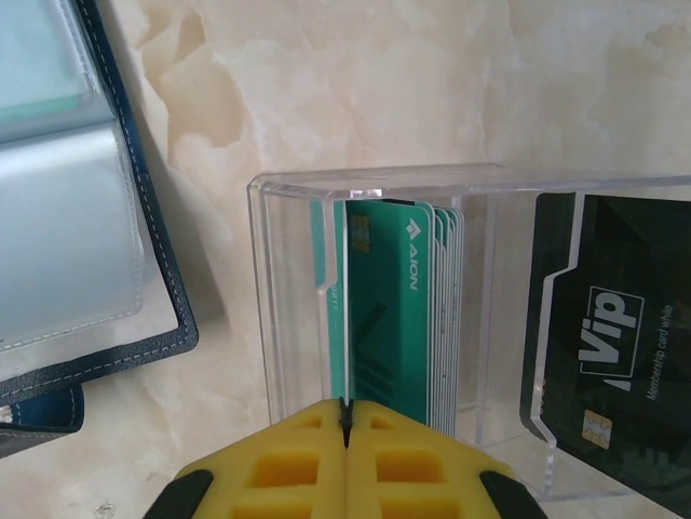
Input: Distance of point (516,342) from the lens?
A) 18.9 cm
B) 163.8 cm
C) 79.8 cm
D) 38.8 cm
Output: A) 18.9 cm
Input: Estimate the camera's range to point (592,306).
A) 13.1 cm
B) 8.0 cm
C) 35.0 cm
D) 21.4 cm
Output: A) 13.1 cm
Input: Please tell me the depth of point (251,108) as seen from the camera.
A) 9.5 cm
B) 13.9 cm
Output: B) 13.9 cm
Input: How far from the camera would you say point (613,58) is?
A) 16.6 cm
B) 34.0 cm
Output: A) 16.6 cm
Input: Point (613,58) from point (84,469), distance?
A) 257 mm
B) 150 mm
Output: A) 257 mm
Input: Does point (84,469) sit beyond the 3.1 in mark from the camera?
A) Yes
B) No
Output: A) Yes
